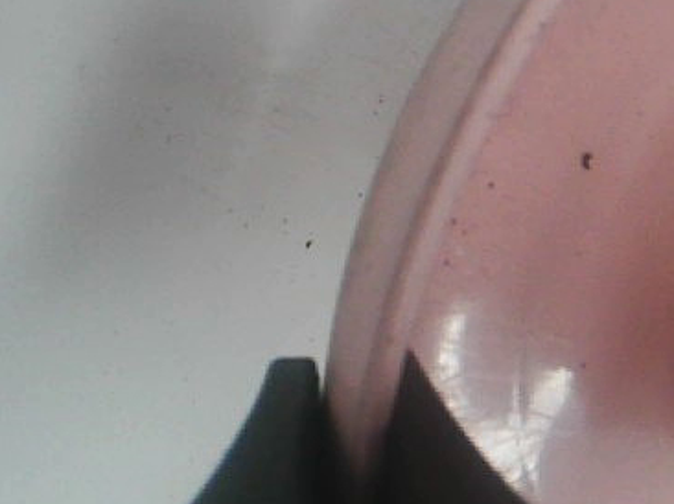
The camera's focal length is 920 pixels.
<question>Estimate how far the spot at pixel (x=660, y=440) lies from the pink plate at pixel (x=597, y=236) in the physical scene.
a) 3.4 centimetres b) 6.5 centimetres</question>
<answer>a)</answer>
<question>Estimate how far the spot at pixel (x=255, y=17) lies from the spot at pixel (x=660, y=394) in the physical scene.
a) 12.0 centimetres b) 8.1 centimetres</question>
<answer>a)</answer>
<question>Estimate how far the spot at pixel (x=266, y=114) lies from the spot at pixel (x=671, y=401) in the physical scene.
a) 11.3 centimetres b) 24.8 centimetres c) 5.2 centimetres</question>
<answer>a)</answer>
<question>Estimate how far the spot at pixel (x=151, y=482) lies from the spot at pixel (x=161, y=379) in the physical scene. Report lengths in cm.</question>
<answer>2.6 centimetres</answer>
